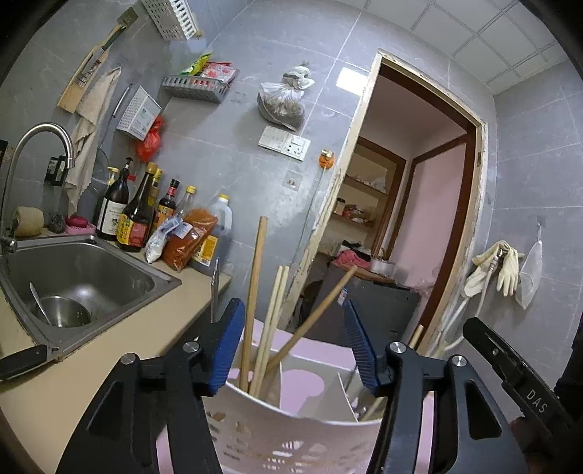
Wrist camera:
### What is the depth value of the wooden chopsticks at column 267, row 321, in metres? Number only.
0.177

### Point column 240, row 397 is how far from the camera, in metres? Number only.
0.107

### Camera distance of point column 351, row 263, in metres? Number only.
1.831

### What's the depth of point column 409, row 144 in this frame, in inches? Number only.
78.4

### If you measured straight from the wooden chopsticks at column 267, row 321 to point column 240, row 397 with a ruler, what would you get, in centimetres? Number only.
7.6

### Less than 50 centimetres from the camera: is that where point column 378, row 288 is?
No

